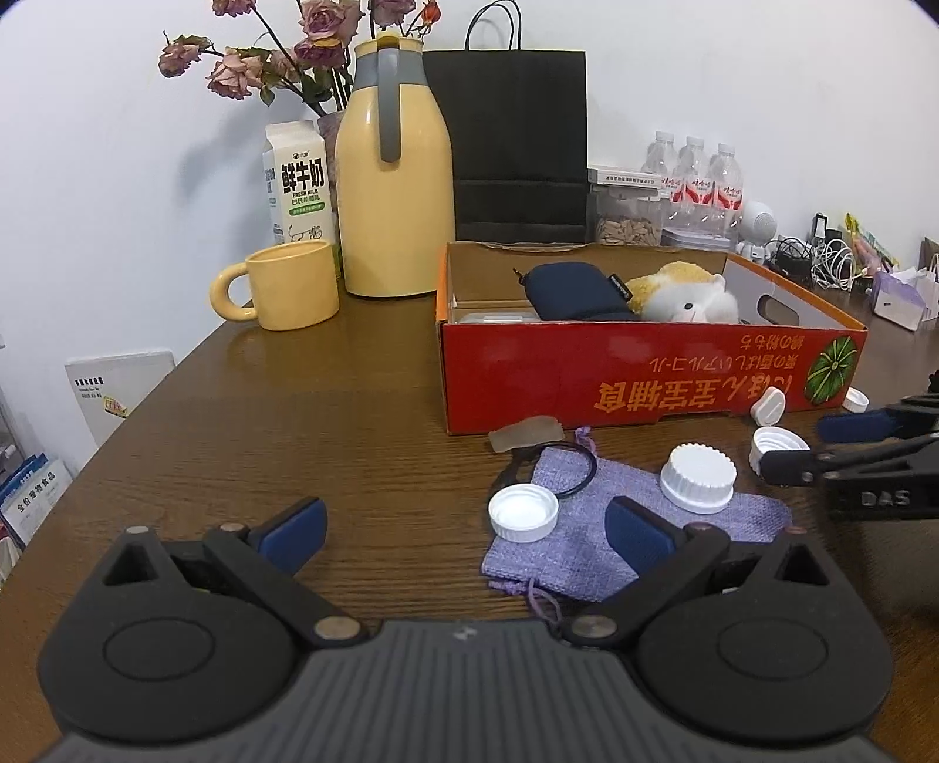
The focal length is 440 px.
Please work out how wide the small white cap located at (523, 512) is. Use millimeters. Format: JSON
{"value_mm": 30}
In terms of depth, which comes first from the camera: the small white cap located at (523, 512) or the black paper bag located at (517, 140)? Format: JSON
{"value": "small white cap"}
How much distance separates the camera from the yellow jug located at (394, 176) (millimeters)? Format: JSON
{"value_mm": 418}
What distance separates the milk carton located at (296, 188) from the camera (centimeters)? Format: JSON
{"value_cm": 49.4}
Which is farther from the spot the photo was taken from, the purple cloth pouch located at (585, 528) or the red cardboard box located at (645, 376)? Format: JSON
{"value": "red cardboard box"}
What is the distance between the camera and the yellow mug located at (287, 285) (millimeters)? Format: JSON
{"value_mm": 398}
